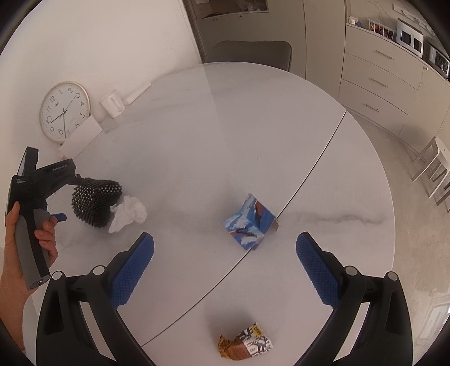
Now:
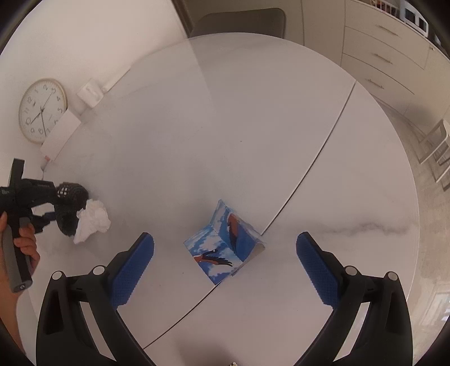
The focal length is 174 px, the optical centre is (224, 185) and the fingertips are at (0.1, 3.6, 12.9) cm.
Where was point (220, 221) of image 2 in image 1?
[248, 207]
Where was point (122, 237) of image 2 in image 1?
[156, 226]
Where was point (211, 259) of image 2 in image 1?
[242, 233]
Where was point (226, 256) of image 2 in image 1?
[252, 231]
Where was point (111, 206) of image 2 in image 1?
[147, 201]
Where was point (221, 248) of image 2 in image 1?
[248, 226]
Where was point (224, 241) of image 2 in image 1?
[250, 221]
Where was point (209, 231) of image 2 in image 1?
[240, 215]
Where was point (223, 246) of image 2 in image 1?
[250, 225]
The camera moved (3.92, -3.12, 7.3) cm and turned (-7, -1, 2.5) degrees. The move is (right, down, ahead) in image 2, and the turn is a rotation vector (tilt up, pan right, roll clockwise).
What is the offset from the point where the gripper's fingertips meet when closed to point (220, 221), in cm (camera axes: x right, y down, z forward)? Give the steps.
In image 1: (248, 207)
Lens distortion: small
With the camera's turn undone = (248, 207) rotated by (7, 1, -2.5) degrees = (251, 185)
Parallax in y = 185 - 221 = -36 px
Pixels from centre = 185 - 185 = 0 px
Depth = (focal length · move down - pixels from centre · move ahead) / parallax = (174 · (-3.12) - 0 · 7.3) / (-36) = (-542.88 - 0) / (-36) = -542.88 / (-36) = 15.1 cm
Right of the camera = (x - centre x) · depth / focal length = (220 - 224) · 15.1 / 174 = -0.3 cm
Down from the camera = (y - centre y) · depth / focal length = (221 - 185) · 15.1 / 174 = 3.1 cm
From the fingertips = (right, down, depth) - fingertips = (-0.3, 3.1, 15.1) - (0.1, 3.6, 12.9) = (-0.4, -0.5, 2.2) cm
If I closed now, would that point be between the fingertips? no
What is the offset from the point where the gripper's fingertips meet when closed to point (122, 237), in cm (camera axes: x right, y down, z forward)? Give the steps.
In image 1: (156, 226)
Lens distortion: too large to triangulate
Estimated depth ≈ 20.3 cm
Right of the camera ≈ -14.2 cm
Down from the camera ≈ 7.1 cm
From the fingertips = (right, down, depth) - fingertips = (-14.2, 7.1, 20.3) - (0.1, 3.6, 12.9) = (-14.3, 3.5, 7.4) cm
If I closed now, would that point be between the fingertips? no
